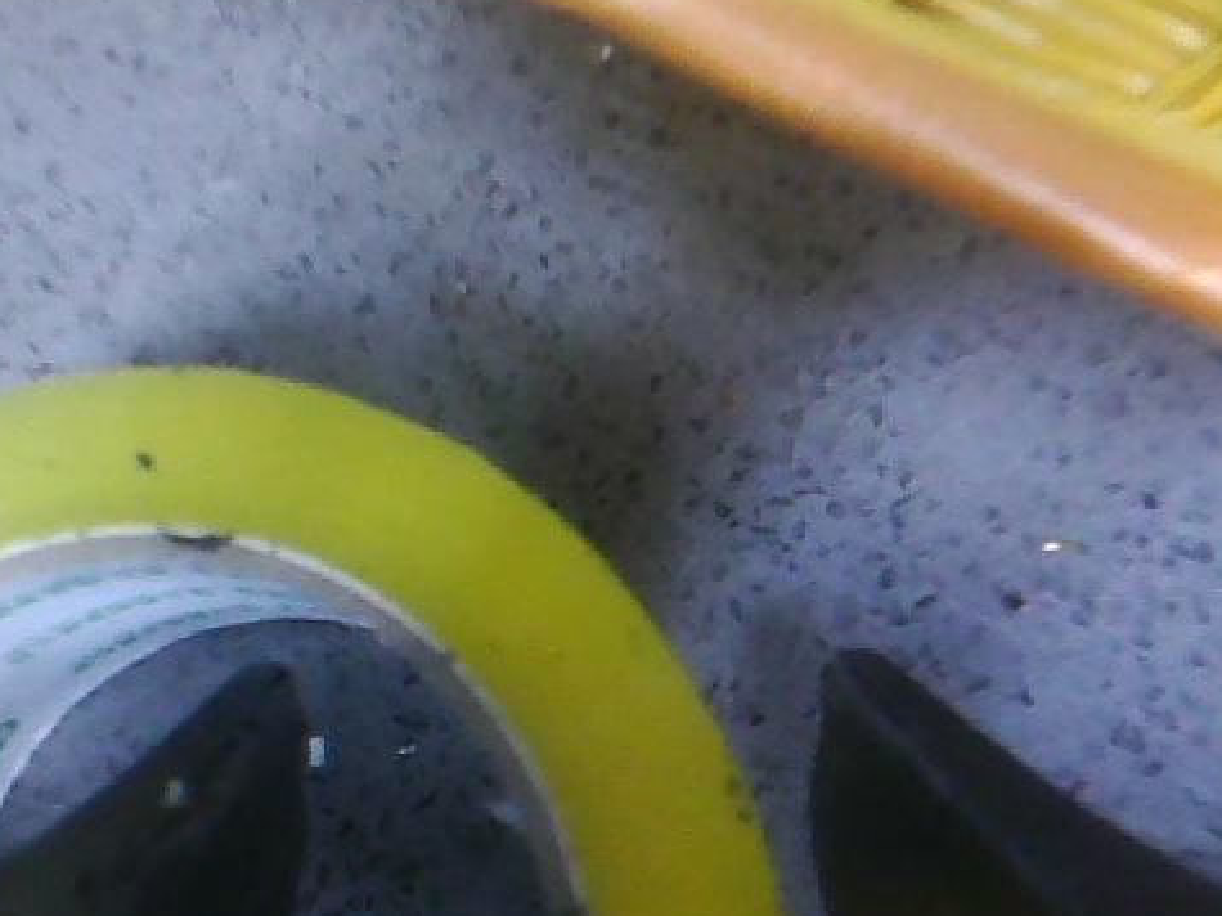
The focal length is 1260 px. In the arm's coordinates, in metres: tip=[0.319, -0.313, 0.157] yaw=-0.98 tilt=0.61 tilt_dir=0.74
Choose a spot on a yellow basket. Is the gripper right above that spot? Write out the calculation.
Yellow basket: pixel (1122, 68)
Spot straight below the gripper: (545, 808)
Error right in the image ~ 0.065 m
Error up in the image ~ 0.086 m
Image right, in the arm's axes = (cos(yaw), sin(yaw)) = (cos(-0.98), sin(-0.98)) = (0.557, -0.830)
Image up, in the arm's axes = (-sin(yaw), cos(yaw)) = (0.830, 0.557)
Move = error right * image right + error up * image up = 0.065 * (0.557, -0.830) + 0.086 * (0.830, 0.557) = (0.108, -0.006) m
Goal = tip + move = (0.319, -0.313) + (0.108, -0.006) = (0.427, -0.319) m
Distance to move = sqrt(0.108**2 + (-0.006)**2) = 0.108 m
Lined up (within 0.02 m)? 0.108 >= 0.02, so no
